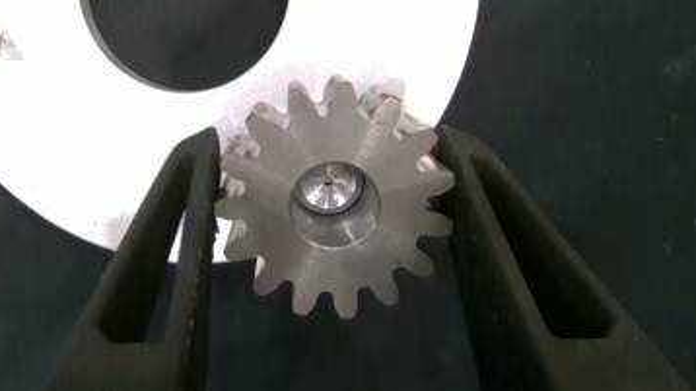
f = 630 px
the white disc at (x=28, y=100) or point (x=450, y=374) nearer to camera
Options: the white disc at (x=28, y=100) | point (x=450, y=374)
the white disc at (x=28, y=100)
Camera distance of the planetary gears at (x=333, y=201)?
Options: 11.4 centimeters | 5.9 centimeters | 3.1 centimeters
11.4 centimeters
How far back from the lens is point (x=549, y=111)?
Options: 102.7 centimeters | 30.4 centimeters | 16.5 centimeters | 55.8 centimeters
16.5 centimeters
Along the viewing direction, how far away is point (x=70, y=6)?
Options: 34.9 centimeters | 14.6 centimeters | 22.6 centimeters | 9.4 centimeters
14.6 centimeters
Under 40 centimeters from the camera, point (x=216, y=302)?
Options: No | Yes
Yes
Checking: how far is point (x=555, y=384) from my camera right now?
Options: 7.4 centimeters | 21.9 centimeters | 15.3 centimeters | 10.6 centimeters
7.4 centimeters
